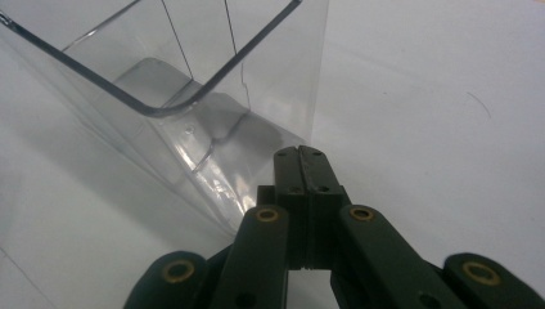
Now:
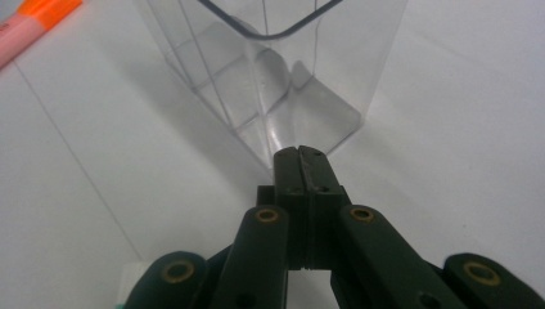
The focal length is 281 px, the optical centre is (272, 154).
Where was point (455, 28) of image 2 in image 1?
out of view
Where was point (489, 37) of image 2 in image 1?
out of view
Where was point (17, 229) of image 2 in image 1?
out of view
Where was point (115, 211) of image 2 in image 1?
out of view
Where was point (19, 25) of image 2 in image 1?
out of view
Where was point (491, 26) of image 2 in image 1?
out of view
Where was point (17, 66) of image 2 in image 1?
out of view
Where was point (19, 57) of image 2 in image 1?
out of view
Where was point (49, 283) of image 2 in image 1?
out of view
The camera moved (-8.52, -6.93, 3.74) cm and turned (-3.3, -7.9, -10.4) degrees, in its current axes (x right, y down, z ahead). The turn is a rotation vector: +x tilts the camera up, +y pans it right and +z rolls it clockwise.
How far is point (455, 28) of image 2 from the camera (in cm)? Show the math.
In image 1: out of view, so can't triangulate
Depth ~ 17.5 cm
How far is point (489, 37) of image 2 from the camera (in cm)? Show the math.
In image 1: out of view, so can't triangulate
Depth ~ 16.8 cm
